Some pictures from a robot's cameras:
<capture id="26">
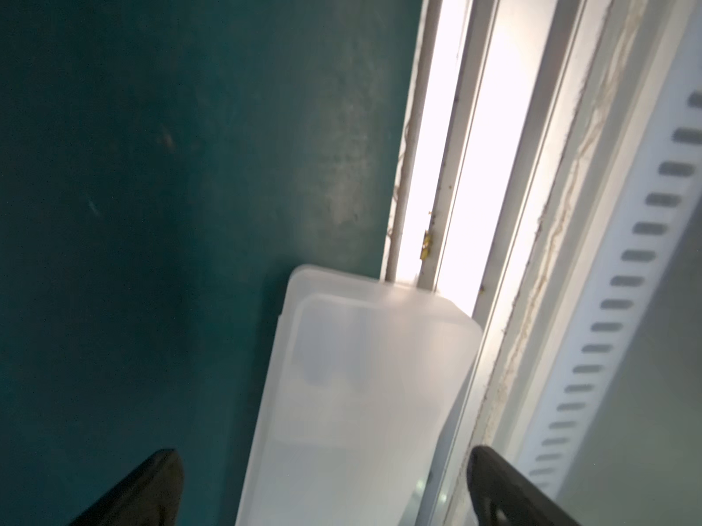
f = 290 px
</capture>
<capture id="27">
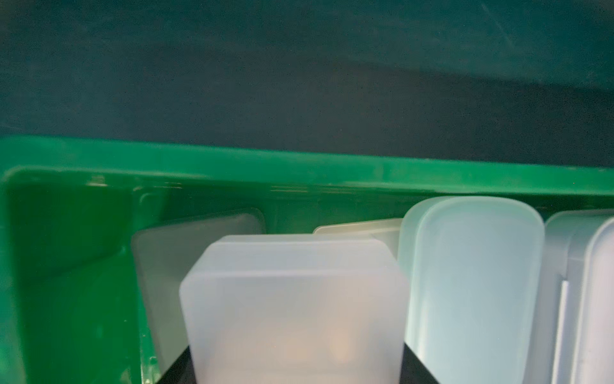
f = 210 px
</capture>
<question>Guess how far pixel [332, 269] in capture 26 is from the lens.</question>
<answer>About 11.1 cm from the camera.</answer>
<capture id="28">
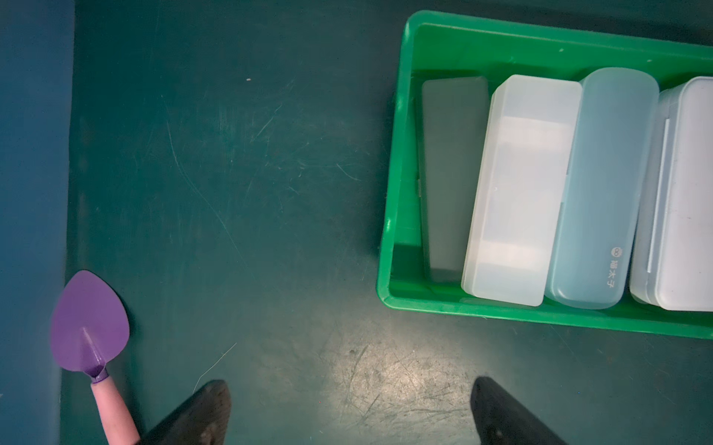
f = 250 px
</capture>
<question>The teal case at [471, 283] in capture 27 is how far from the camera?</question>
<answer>Around 11.3 cm.</answer>
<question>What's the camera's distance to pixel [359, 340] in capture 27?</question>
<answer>Looks like 5.5 cm.</answer>
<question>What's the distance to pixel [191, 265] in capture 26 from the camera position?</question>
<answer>Depth: 9.8 cm.</answer>
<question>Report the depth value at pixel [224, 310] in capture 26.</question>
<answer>It's roughly 10.6 cm from the lens.</answer>
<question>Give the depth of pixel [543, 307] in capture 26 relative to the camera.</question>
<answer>Its depth is about 14.3 cm.</answer>
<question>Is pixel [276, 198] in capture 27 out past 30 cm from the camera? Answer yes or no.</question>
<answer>No.</answer>
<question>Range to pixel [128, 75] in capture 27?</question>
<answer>Depth: 12.7 cm.</answer>
